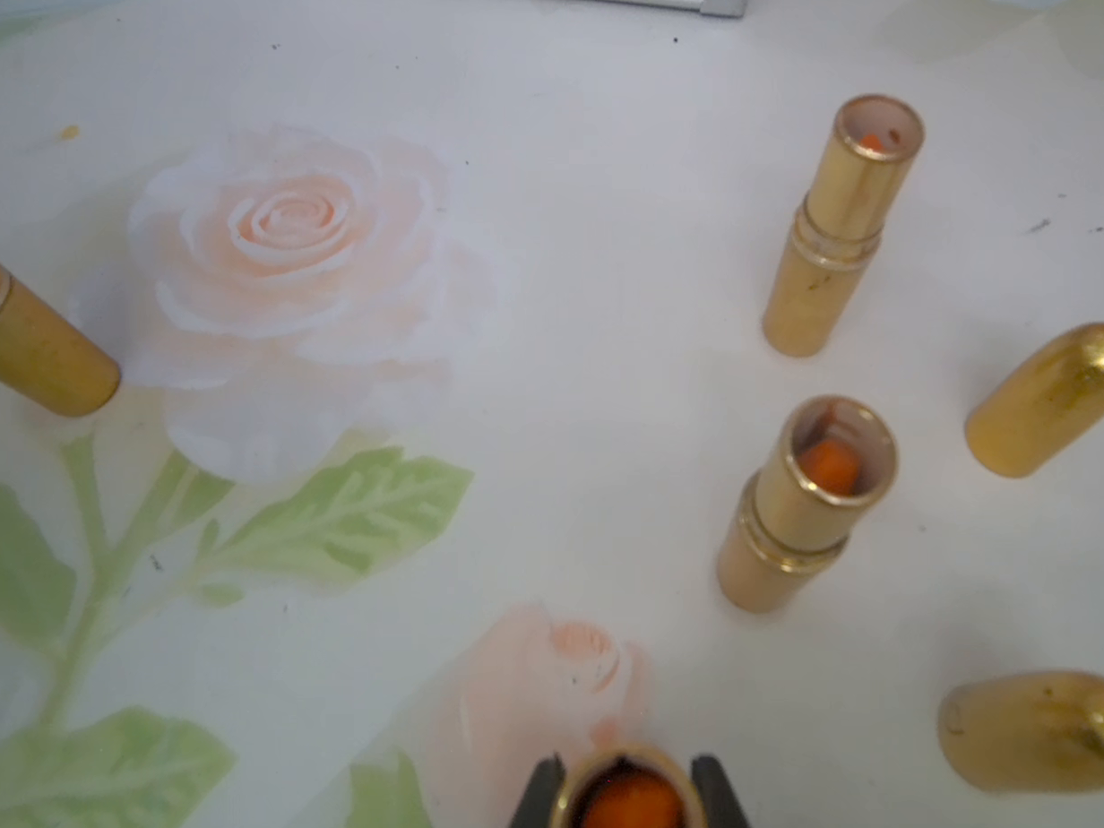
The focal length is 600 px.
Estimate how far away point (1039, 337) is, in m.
0.165
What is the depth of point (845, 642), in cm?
13.1
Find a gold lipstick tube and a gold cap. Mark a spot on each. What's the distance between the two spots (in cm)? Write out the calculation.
Gold lipstick tube: at (876, 125), depth ≈ 11.4 cm
Gold cap: at (1073, 379), depth ≈ 12.3 cm
Offset in the image plane ≈ 6.2 cm
Depth offset = 12.3 − 11.4 = 0.9 cm
Distance = √(offset in the image plane² + depth offset²) = √(6.2² + 0.9²) = 6.3 cm
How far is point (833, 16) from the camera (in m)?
0.223
